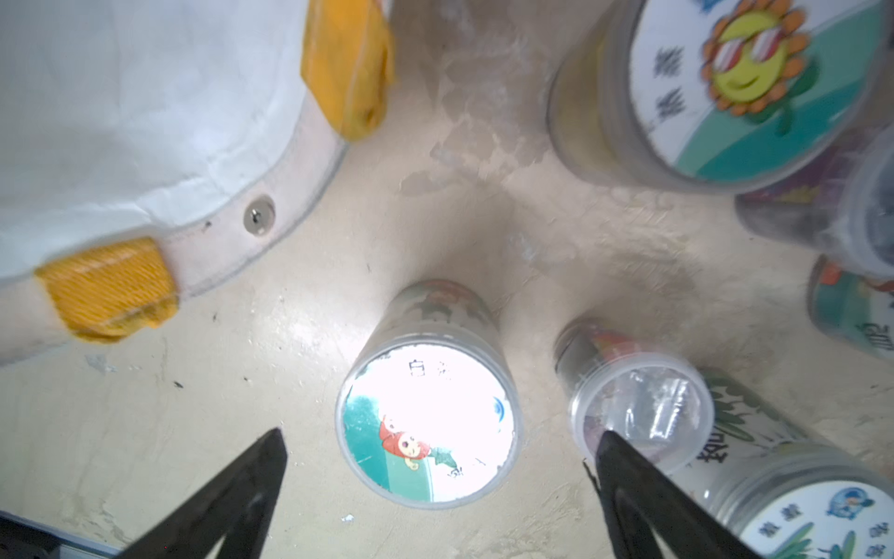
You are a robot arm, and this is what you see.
Q: If the wrist rolled 180 degrees so the camera is upside down, would the picture-labelled seed jar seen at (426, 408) show up to the right or left of the sunflower lid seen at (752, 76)?
A: Right
Q: Would pulling the sunflower lid toward the picture-labelled seed jar mean dragging it to the right in the image?
A: No
